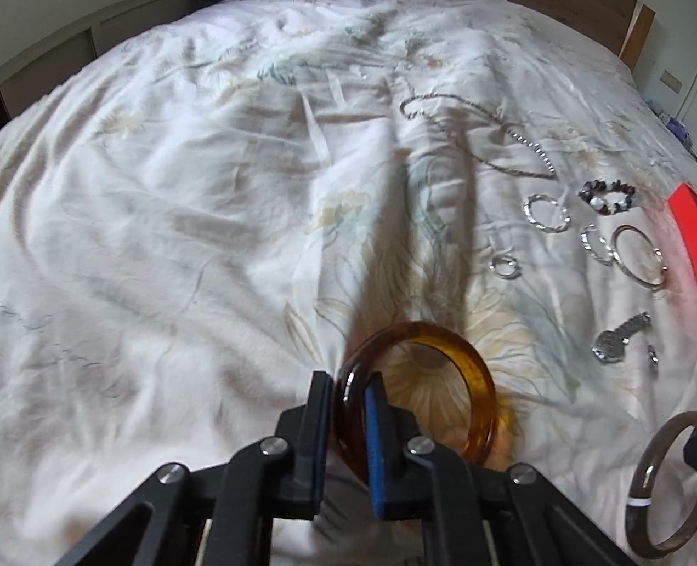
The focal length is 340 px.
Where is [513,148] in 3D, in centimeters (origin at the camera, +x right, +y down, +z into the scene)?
(15.6, -12.9, 27.5)

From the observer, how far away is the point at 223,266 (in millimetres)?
160

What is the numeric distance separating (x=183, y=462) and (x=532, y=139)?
0.39m

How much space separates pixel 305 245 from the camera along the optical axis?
16.3 centimetres

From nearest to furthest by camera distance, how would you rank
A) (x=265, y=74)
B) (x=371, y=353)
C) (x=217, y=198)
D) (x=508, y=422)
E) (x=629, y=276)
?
1. (x=371, y=353)
2. (x=508, y=422)
3. (x=217, y=198)
4. (x=629, y=276)
5. (x=265, y=74)

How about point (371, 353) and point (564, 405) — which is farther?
point (564, 405)

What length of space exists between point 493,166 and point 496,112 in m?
0.09

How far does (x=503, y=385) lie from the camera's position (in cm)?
15.4

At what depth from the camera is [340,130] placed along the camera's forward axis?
248 mm

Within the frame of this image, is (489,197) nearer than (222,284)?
No

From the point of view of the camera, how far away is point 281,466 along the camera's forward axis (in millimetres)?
72

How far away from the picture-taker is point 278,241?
17.3cm

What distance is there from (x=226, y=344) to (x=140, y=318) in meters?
0.05

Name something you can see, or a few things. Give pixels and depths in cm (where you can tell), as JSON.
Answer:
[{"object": "bed", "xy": [161, 199], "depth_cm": 18.6}, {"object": "chain", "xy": [479, 144]}, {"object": "amber bangle", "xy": [468, 358]}]

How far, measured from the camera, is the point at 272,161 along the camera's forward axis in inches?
8.39

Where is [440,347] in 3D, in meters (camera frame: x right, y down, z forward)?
(0.038, 0.027, 0.135)

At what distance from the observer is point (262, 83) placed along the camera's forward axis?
0.857 ft

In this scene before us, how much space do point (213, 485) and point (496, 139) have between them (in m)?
0.33
